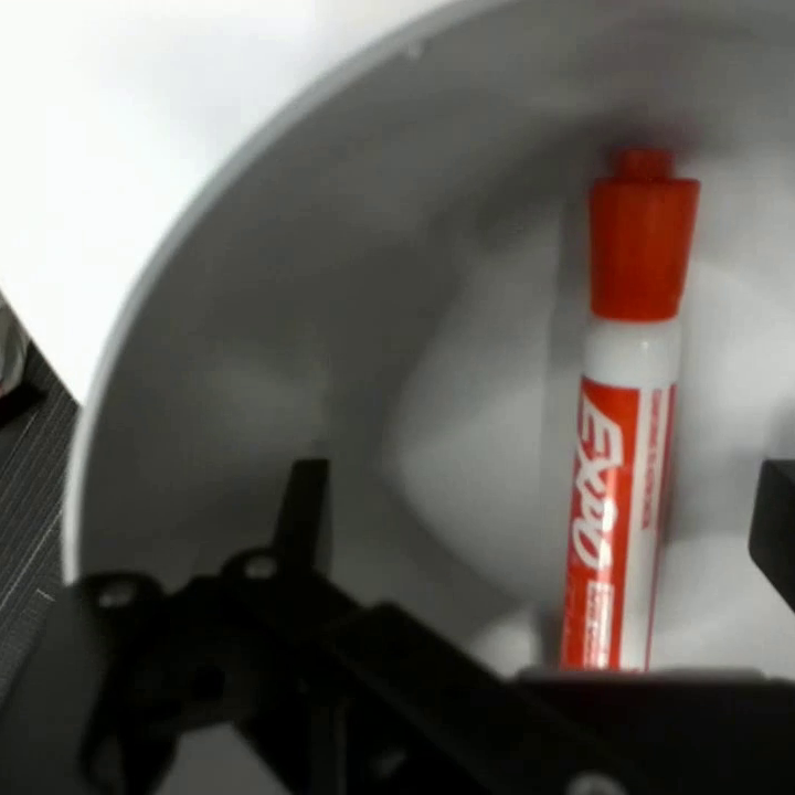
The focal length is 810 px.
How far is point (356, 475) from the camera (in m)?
0.158
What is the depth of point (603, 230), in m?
0.140
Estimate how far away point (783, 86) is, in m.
0.119
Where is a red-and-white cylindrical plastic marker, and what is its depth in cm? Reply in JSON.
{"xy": [639, 202], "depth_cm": 13.4}
